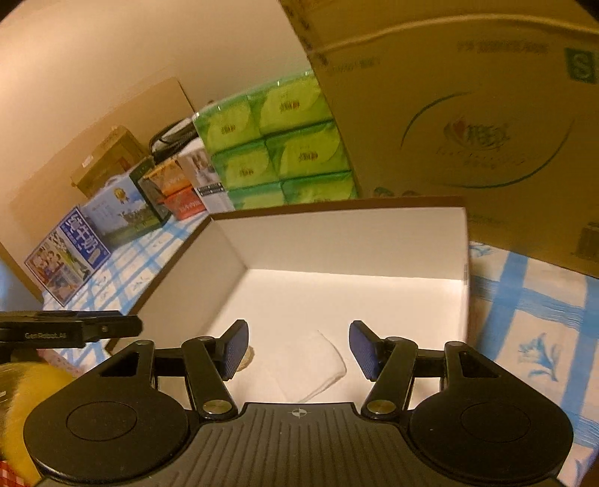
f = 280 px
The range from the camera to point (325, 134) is 0.39 m.
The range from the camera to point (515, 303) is 0.24 m.
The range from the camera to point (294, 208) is 0.33 m.
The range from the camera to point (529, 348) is 0.20 m.
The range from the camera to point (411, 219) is 0.26 m.
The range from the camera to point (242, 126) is 0.44 m.
